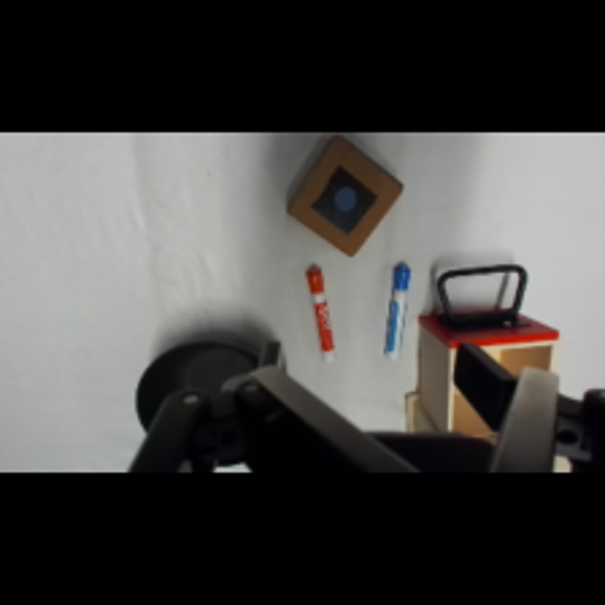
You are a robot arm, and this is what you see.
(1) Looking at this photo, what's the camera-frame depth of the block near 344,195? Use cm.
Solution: 34.1
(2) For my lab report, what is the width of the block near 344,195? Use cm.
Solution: 8.9
